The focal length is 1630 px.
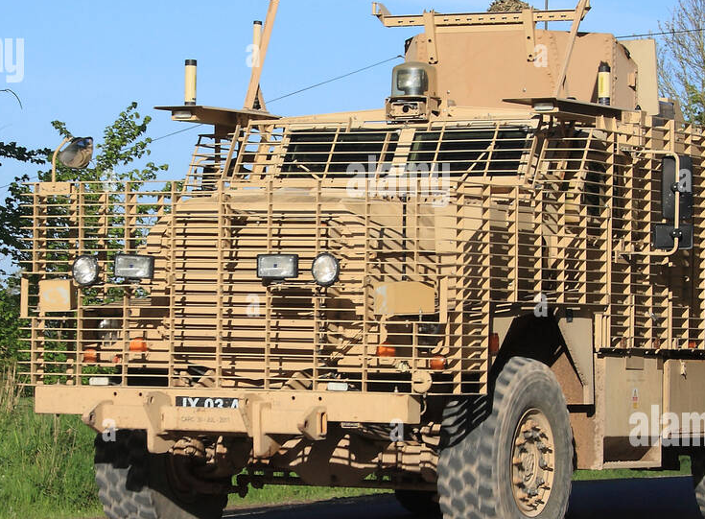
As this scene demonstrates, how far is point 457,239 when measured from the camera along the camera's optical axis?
11.0 m

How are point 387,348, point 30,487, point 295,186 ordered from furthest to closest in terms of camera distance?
point 30,487 → point 295,186 → point 387,348

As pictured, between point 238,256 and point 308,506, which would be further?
point 308,506

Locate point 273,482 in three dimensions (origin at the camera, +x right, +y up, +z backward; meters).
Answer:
(-0.61, -1.72, -12.64)

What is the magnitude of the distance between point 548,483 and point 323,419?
6.75ft

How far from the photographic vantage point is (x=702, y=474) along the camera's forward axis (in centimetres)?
1465

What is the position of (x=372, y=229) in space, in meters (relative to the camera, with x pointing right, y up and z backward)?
(0.14, 0.20, -11.14)

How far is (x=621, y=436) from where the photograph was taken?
1279 cm

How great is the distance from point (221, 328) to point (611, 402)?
3.23 m

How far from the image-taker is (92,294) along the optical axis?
40.0 ft

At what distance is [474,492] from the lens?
36.5 ft

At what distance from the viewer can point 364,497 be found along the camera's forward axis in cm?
1790

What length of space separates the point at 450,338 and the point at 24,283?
3598 millimetres

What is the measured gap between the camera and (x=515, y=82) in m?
14.8

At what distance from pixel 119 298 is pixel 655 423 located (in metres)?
4.46

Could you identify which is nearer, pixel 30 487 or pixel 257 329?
pixel 257 329

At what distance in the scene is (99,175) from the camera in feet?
71.1

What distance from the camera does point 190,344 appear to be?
37.9 feet

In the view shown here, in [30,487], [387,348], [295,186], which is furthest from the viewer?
[30,487]

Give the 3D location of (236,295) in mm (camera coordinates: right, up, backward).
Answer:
(-813, -255, -11457)

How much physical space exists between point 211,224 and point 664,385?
4.21 meters

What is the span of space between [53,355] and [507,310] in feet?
12.7

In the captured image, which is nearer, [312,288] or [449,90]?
[312,288]
